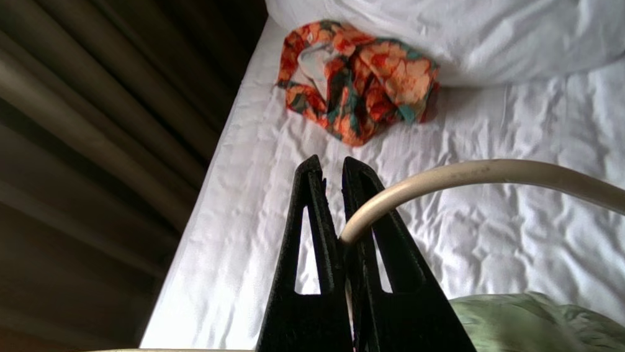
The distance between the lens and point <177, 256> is 89.6 cm.
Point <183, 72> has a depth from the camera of 173.5 cm.
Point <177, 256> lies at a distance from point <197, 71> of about 113.1 cm.
